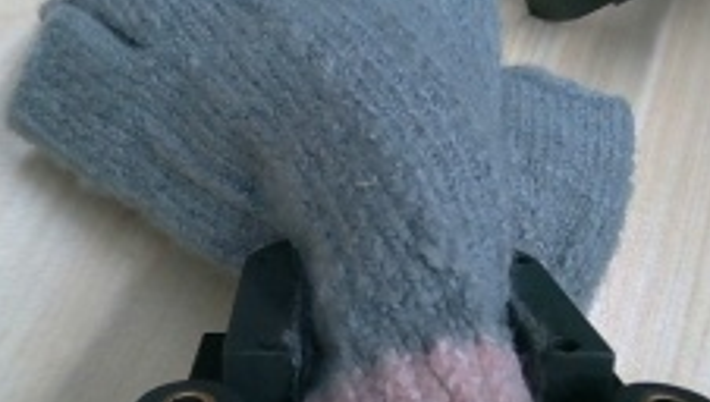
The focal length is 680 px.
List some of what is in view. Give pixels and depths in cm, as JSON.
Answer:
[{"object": "glove", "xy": [369, 114], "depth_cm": 9.1}]

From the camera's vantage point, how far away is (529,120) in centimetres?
13.3

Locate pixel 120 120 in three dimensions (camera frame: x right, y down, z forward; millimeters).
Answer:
(-35, -12, 102)

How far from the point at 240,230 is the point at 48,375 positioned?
1.79 inches

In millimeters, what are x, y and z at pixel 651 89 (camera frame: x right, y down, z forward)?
(80, -30, 190)

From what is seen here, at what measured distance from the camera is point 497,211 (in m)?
0.092

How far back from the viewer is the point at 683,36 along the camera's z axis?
20.3cm

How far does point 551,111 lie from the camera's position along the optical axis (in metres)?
0.139

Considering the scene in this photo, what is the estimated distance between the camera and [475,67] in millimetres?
114

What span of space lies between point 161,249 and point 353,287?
0.059 m

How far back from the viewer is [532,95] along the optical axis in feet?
0.456

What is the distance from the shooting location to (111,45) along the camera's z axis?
0.337 feet

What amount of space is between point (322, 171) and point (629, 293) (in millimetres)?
100

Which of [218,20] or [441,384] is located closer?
[441,384]

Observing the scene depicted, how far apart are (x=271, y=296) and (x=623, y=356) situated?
0.324 feet

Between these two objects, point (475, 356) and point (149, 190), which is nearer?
point (475, 356)

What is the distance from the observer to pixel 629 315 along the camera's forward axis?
0.157 m

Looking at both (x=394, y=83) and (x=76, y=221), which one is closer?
(x=394, y=83)
